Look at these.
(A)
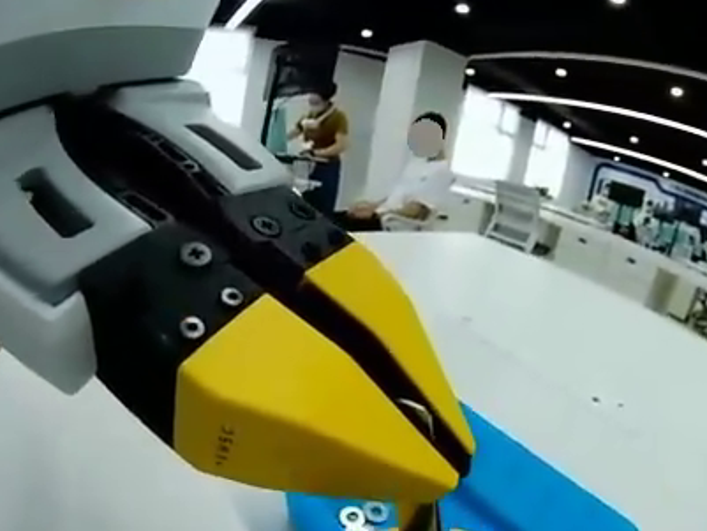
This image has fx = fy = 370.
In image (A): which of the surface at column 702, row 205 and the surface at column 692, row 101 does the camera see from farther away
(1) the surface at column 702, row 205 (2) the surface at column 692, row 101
(1) the surface at column 702, row 205
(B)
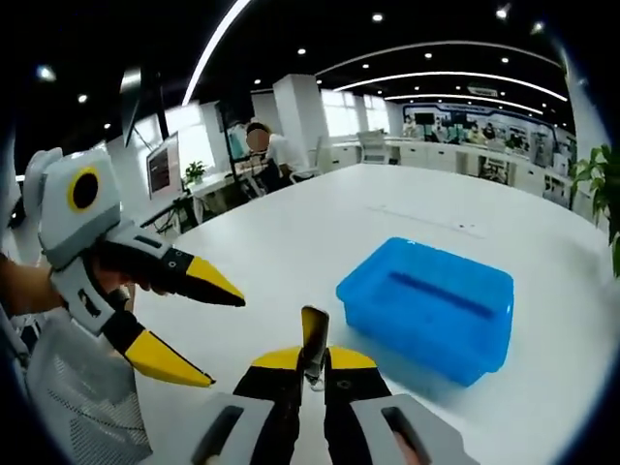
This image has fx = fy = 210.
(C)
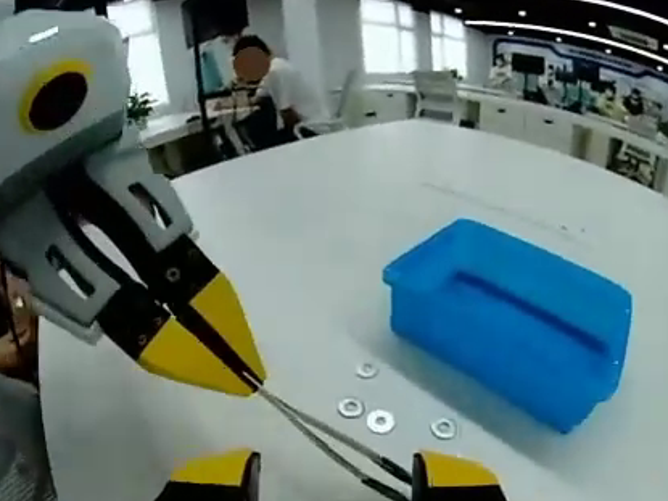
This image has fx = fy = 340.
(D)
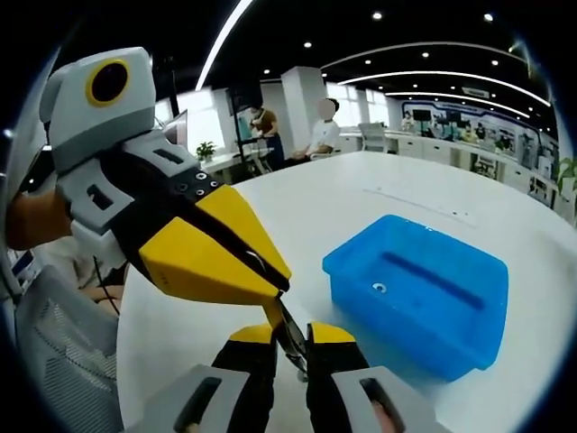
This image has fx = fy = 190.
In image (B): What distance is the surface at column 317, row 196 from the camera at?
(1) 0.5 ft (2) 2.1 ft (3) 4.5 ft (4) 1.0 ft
(2) 2.1 ft
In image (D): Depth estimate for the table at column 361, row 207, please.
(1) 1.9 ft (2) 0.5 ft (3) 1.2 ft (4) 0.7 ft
(3) 1.2 ft
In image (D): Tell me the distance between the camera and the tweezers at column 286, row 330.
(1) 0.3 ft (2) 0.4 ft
(1) 0.3 ft
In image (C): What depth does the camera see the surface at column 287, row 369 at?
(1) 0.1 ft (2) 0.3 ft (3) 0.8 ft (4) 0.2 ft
(3) 0.8 ft
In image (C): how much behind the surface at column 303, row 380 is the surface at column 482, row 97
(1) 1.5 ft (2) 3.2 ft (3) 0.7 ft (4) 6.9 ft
(4) 6.9 ft
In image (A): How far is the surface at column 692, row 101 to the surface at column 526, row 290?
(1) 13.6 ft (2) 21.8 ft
(1) 13.6 ft
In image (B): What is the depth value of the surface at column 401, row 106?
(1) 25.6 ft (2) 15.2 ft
(2) 15.2 ft
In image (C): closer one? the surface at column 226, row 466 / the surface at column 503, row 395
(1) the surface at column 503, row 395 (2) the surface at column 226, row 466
(2) the surface at column 226, row 466
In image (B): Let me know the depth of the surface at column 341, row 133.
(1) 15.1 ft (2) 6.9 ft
(1) 15.1 ft
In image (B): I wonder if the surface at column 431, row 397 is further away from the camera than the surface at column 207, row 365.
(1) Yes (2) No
(2) No
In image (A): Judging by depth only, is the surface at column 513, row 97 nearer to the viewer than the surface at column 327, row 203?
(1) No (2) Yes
(1) No
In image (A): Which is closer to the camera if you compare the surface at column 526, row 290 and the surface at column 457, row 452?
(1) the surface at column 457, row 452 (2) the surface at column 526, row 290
(1) the surface at column 457, row 452
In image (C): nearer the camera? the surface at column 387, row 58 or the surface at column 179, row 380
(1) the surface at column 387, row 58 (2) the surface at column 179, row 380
(2) the surface at column 179, row 380
